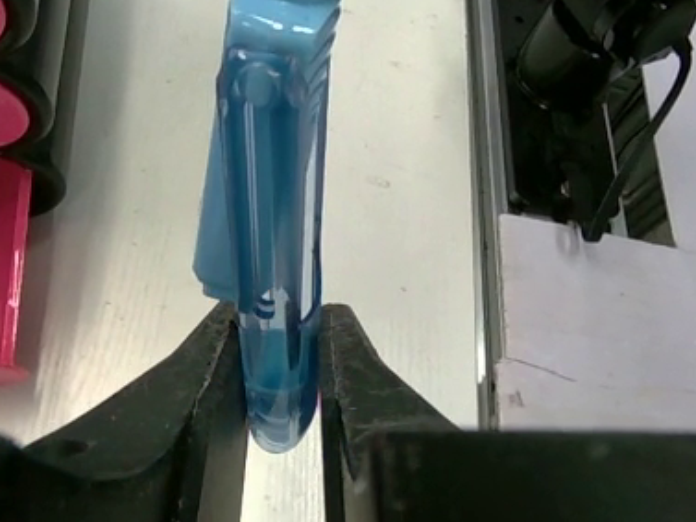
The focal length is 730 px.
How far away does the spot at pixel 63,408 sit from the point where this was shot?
0.325 metres
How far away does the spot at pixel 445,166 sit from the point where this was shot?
0.440 metres
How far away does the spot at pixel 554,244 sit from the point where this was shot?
0.433 metres
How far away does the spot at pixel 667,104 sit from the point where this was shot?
0.408 metres
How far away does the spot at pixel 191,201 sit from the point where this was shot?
0.386 metres
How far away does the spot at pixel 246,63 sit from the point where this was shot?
0.082 metres
